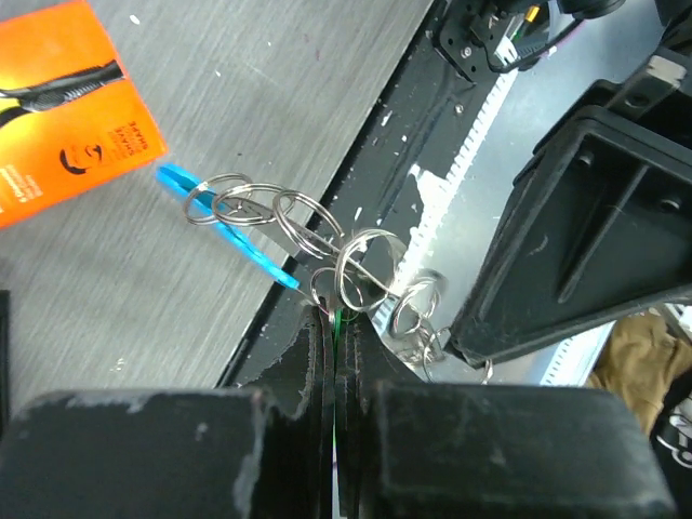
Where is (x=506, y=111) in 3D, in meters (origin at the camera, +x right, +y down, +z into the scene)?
(0.182, -0.171, 0.482)

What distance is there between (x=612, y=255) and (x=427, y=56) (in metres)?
0.34

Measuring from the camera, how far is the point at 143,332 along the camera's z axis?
0.34 m

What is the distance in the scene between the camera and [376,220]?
16.66 inches

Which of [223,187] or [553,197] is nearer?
[553,197]

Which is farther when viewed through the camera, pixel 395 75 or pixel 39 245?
pixel 395 75

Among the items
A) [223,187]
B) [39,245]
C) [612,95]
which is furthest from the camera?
[223,187]

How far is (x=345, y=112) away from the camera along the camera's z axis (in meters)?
0.38

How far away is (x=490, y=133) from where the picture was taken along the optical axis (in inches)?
18.74

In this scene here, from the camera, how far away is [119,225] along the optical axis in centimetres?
31.0

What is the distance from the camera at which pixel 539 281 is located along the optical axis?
136mm

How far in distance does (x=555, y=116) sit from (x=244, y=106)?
1.293 feet

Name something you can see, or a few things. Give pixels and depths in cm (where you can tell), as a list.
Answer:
- orange packet [75,120]: 26.4 cm
- light-blue keyring [229,222]

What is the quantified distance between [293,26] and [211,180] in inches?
5.61

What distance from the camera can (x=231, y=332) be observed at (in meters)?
0.37

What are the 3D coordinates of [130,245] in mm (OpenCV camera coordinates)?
(-163, -12, 317)

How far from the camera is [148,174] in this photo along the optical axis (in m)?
0.31
